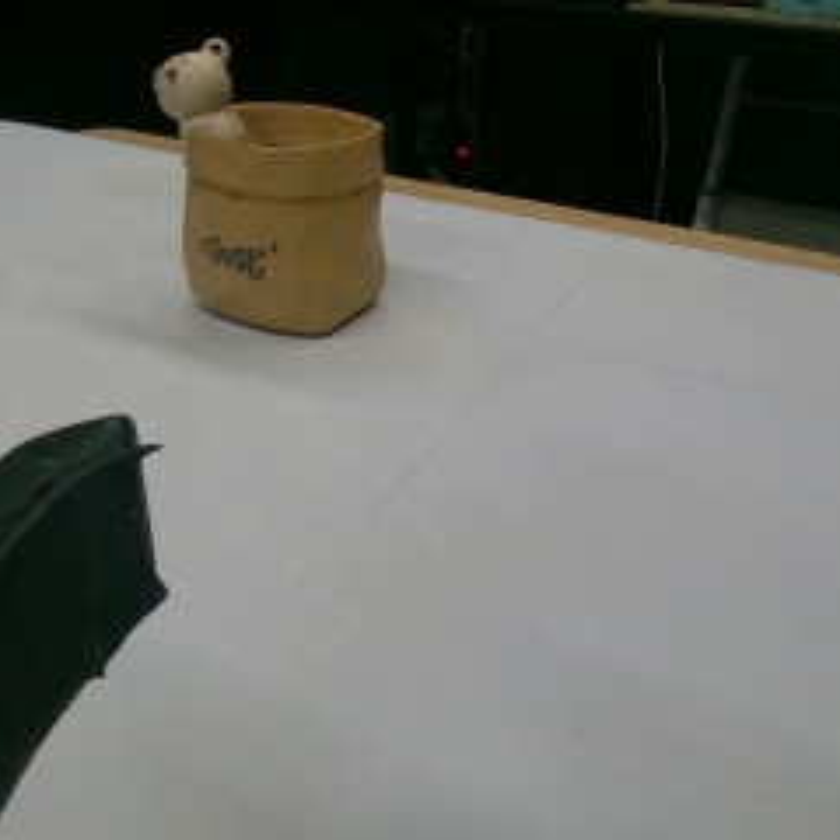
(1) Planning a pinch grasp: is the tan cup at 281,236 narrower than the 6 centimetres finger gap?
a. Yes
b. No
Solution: b.
